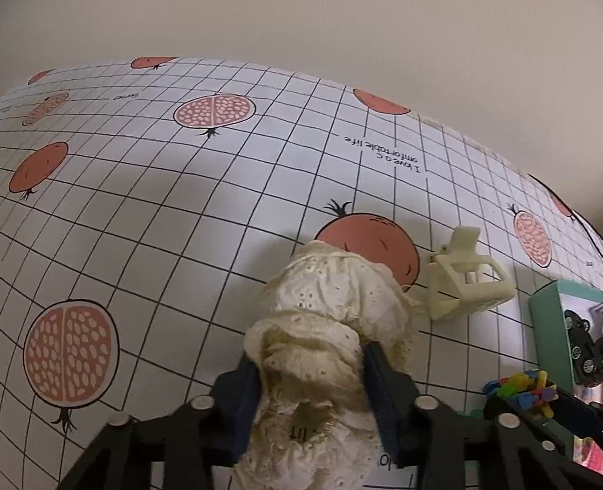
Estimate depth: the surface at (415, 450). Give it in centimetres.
5.6 cm

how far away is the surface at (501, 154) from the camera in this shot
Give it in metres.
0.301 m

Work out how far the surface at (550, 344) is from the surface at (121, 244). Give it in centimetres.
29.0 cm

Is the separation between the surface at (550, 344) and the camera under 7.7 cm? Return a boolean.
False

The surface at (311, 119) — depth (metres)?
0.235 m

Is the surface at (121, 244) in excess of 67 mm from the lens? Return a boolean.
True

